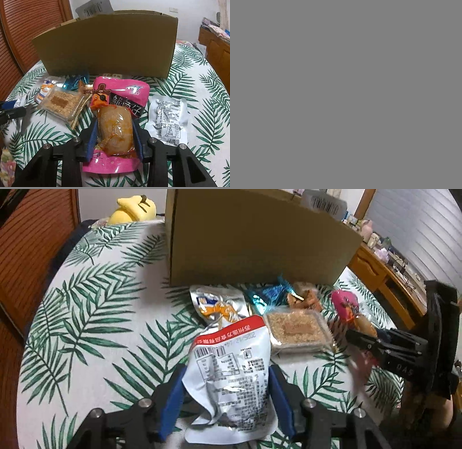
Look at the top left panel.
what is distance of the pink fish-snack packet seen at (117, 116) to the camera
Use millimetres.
99 millimetres

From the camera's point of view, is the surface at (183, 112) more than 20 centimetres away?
nope

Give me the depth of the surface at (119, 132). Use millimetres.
90 millimetres

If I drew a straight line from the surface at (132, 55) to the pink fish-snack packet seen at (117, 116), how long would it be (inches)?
4.7 inches

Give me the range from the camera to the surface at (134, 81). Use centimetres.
12.7 centimetres

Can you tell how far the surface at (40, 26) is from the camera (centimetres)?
59.6 centimetres

